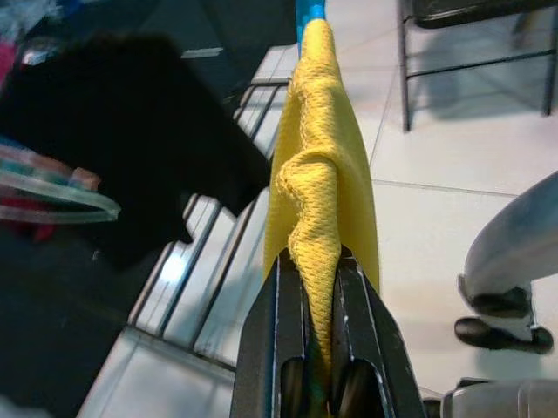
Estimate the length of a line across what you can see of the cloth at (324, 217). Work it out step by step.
Real size ≈ 3.6 cm
Endpoints: (268, 220), (374, 215)
Size in the image = √((374 - 268)² + (220 - 215)²) = 106 px
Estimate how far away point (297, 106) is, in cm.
12.3
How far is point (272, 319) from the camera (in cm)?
6.9
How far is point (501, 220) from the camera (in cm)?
43.5
